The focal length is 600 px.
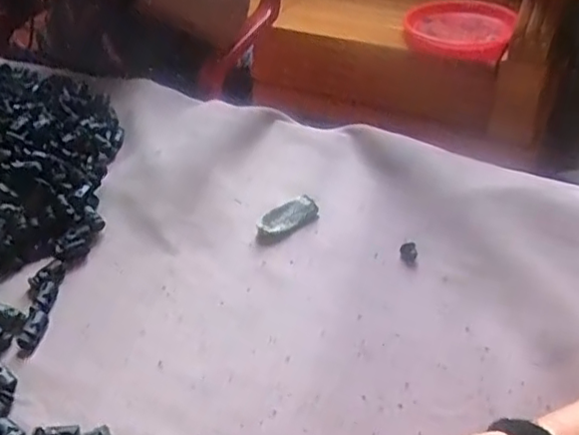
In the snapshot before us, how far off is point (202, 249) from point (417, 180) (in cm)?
20.0

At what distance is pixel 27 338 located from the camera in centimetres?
42.7

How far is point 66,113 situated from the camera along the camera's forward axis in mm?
630

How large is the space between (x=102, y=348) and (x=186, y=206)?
6.13 inches

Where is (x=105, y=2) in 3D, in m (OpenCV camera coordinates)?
(-0.246, -0.286, 0.802)

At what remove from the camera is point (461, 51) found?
47.14 inches

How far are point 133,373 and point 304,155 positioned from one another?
0.288 metres

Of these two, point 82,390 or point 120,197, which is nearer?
point 82,390

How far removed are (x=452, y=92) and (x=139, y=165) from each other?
3.145ft

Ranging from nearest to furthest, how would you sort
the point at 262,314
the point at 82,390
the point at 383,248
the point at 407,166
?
the point at 82,390, the point at 262,314, the point at 383,248, the point at 407,166

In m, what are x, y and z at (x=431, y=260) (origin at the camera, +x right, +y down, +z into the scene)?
(0.111, 0.034, 0.474)

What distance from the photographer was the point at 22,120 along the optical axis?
576 millimetres

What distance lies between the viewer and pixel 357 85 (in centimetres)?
151.9

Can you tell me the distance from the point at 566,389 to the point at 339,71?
1215 millimetres

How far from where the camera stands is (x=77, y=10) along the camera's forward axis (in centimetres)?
84.7

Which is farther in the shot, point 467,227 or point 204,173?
point 204,173

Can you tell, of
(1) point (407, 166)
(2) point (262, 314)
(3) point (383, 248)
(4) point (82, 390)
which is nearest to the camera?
(4) point (82, 390)

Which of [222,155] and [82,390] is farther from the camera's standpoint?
[222,155]

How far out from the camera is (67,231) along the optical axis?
0.499m

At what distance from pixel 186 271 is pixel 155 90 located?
295mm

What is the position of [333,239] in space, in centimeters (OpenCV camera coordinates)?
(3.7, 1.9, 50.5)

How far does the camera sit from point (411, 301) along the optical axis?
1.477 feet

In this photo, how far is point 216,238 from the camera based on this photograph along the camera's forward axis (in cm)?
50.9
